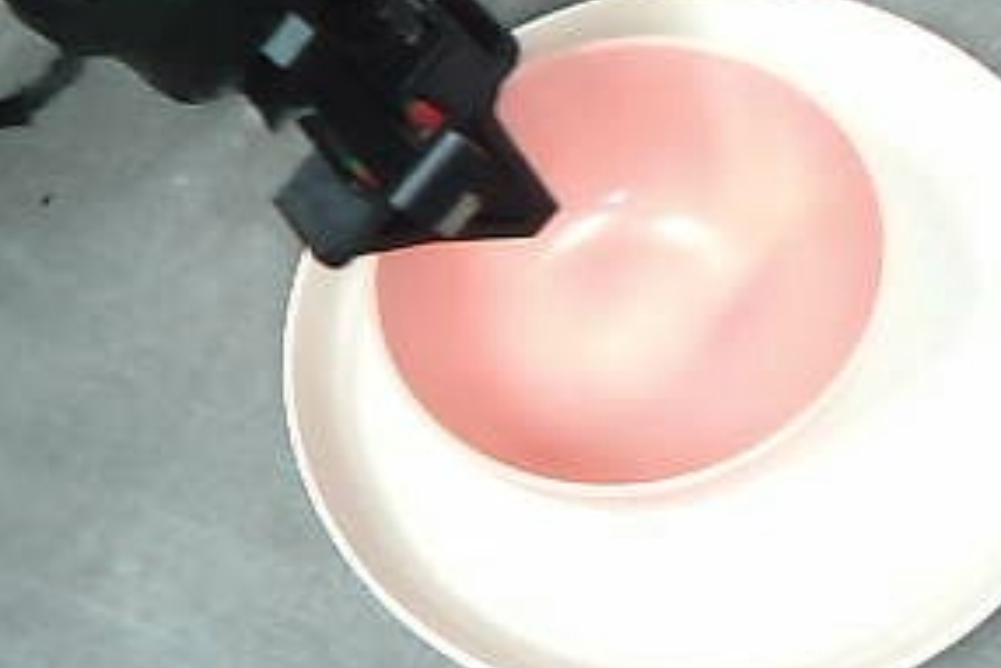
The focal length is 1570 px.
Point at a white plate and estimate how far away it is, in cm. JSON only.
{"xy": [785, 582], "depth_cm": 37.5}
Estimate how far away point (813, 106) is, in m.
0.375
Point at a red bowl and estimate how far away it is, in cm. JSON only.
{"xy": [691, 299], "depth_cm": 41.6}
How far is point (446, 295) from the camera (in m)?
0.399
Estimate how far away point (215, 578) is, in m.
0.411
